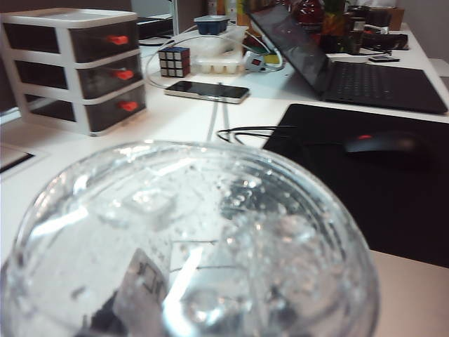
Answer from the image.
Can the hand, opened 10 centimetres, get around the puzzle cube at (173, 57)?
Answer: Yes.
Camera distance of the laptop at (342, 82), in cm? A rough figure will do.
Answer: 69 centimetres, roughly.
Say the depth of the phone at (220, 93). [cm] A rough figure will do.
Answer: It's roughly 63 centimetres from the lens.
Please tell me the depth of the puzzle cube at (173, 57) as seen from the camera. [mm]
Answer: The camera is 730 millimetres from the puzzle cube at (173, 57).
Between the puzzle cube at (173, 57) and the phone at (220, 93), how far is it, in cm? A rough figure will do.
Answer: roughly 18 centimetres
